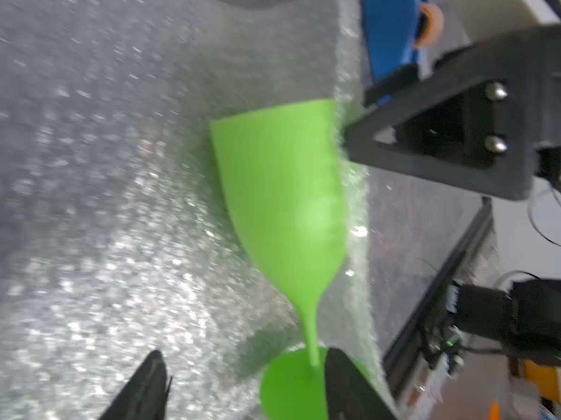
the bubble wrap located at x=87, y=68 offset from fingertips:
3.0 inches to the left, 2.6 inches up, 3.8 inches forward
hand lateral shift for the green goblet:
0.6 inches to the right
the green goblet camera range:
6.0 inches
